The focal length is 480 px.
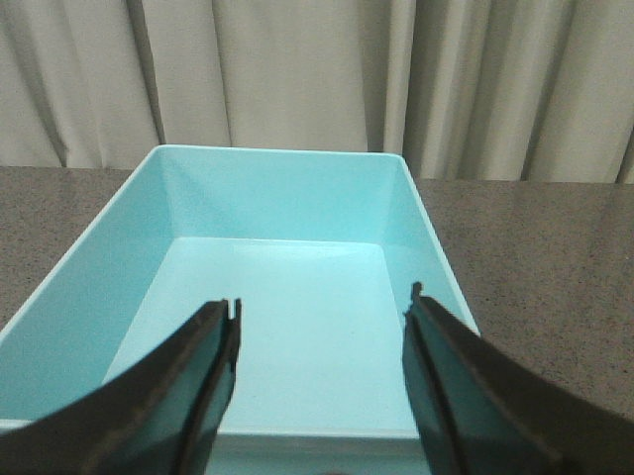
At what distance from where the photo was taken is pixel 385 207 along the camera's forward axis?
19.04 inches

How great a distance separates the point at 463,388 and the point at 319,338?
0.312m

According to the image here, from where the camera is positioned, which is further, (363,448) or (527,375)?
(363,448)

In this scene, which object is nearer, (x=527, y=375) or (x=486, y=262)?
(x=527, y=375)

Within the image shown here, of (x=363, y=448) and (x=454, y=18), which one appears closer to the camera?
(x=363, y=448)

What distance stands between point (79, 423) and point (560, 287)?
1.542ft

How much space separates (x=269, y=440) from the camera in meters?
0.199

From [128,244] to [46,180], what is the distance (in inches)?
12.42

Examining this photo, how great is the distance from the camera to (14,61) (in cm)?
59.0

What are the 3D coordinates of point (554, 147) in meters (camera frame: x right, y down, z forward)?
(0.333, -0.095, 0.690)

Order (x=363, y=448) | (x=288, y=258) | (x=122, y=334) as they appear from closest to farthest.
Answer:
(x=363, y=448) < (x=122, y=334) < (x=288, y=258)

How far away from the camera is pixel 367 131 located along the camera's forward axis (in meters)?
0.664

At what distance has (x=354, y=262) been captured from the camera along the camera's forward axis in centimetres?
47.8

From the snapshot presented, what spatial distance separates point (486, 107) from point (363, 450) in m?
0.573

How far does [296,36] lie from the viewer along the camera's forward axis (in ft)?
1.921

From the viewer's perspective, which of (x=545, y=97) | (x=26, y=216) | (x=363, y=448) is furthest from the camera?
(x=545, y=97)

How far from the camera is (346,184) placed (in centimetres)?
47.8

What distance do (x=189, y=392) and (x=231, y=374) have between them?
26mm

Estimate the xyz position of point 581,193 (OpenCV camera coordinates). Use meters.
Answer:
(0.343, -0.029, 0.635)

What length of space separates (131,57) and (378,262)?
0.380 meters

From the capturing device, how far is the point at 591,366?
0.369m

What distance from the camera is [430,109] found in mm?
661

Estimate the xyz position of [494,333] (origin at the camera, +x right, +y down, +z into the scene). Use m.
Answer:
(0.144, 0.097, 0.399)
